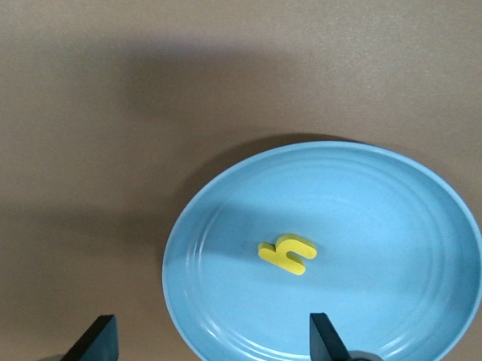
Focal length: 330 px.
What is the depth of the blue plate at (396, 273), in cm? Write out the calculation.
Physical size ≈ 19.1 cm
Edges: (165, 296), (481, 236)
Apparent size = √((481 - 165)² + (296 - 236)²) = 322 px
Depth = focal length · physical size / apparent size = 330 · 19.1 / 322 = 19.6 cm
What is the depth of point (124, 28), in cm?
17.9
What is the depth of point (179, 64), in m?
0.184
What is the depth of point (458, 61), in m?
0.170
